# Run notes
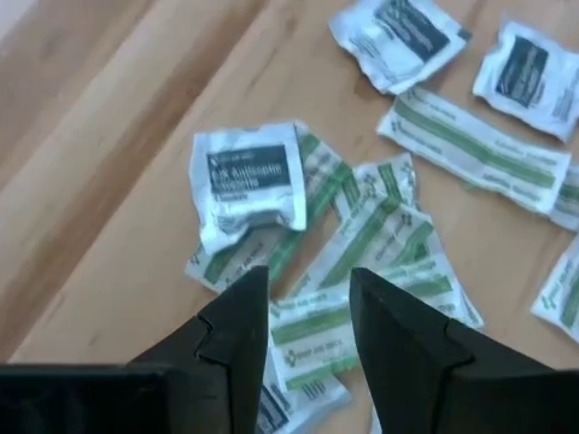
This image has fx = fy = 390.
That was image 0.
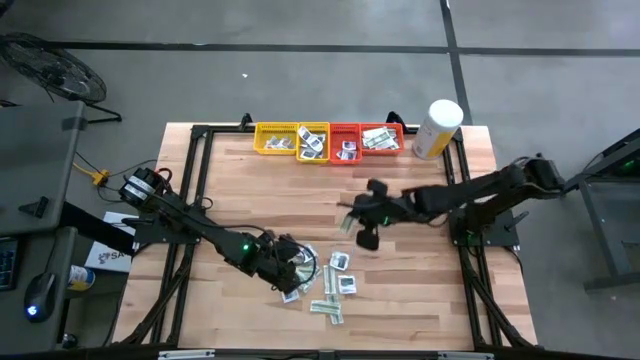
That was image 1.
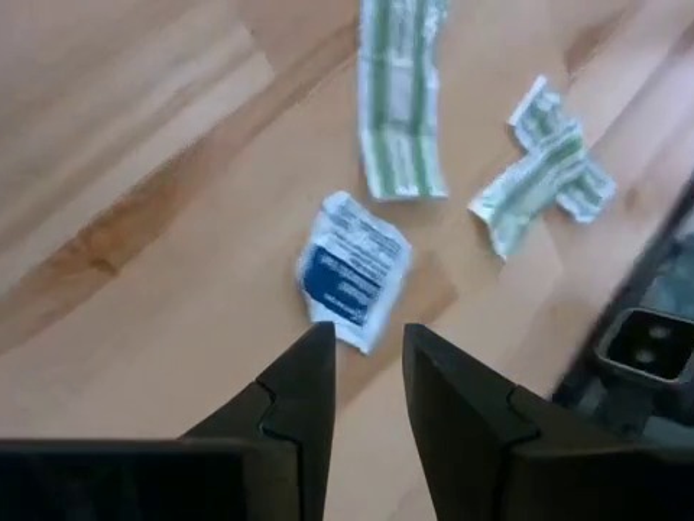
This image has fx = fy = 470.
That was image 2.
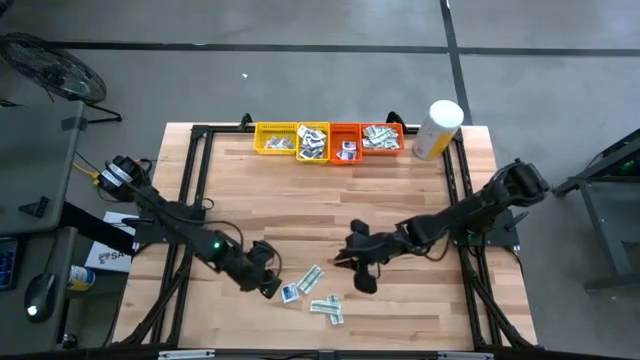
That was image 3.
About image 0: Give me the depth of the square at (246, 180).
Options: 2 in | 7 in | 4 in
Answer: 7 in
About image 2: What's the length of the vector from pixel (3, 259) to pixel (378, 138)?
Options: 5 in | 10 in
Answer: 5 in
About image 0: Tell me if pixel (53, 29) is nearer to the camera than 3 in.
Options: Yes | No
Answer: No
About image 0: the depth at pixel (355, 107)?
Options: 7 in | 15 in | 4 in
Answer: 7 in
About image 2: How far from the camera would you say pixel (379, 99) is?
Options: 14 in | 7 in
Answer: 7 in
